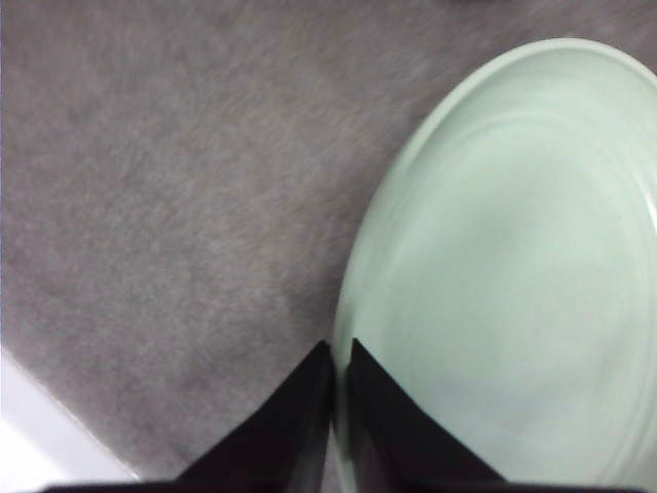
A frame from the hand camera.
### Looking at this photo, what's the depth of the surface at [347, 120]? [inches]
8.3 in

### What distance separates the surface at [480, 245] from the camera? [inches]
6.3 in

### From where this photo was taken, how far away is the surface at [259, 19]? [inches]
8.0 in

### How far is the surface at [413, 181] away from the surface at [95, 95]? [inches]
5.3 in

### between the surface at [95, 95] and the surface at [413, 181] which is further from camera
the surface at [95, 95]

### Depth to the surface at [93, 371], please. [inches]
7.4 in

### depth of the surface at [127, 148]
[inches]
7.5 in

